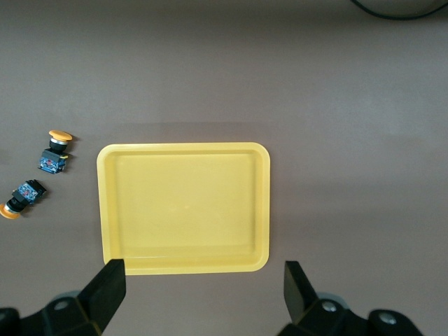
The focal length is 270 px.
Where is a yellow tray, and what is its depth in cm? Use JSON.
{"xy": [184, 206], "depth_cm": 56.0}
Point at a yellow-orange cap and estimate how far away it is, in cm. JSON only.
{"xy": [59, 136], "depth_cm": 50.6}
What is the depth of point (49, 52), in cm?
51.5
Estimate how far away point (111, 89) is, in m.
0.528
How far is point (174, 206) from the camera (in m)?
0.560
